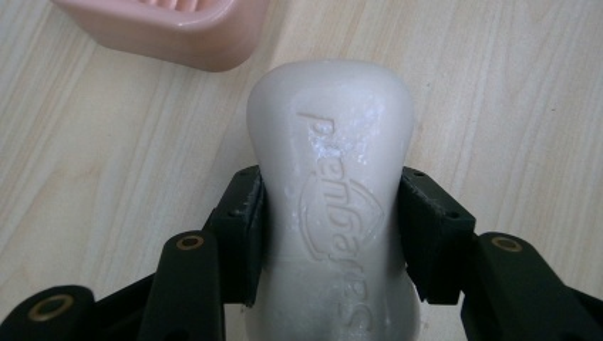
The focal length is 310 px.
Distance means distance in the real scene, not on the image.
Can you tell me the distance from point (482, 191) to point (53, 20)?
0.217m

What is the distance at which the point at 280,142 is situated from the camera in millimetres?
78

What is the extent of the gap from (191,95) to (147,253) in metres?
0.074

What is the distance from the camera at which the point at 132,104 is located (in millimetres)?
143

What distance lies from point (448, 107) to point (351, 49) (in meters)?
0.053

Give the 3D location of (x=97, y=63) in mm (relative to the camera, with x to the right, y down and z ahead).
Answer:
(-96, -51, 145)

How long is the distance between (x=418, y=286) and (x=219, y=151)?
10.0cm

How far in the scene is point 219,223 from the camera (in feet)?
0.221

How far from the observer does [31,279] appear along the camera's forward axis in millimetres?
135

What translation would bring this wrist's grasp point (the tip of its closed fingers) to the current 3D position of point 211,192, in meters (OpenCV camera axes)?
(-0.050, 0.002, 0.025)

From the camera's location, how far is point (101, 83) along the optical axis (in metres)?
0.144

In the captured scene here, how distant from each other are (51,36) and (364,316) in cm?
18.2

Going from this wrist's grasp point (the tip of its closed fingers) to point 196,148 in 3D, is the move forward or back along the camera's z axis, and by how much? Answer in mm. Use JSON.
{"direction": "forward", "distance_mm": 27}

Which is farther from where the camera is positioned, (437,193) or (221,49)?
(221,49)

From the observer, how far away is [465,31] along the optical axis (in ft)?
0.479

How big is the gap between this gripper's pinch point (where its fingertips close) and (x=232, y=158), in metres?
0.051

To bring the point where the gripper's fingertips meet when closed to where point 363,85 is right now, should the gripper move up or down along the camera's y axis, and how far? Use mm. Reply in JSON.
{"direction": "up", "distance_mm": 29}

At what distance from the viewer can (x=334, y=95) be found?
0.078 metres

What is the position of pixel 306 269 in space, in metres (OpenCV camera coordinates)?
(0.001, 0.023, 0.071)

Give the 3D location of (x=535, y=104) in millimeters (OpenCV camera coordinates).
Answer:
(109, -31, 142)

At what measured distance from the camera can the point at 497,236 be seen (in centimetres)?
6.7

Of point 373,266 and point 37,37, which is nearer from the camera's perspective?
point 373,266

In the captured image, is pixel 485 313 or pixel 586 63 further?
pixel 586 63

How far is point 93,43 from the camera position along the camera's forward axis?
14.6 centimetres

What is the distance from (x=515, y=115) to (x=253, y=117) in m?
0.126
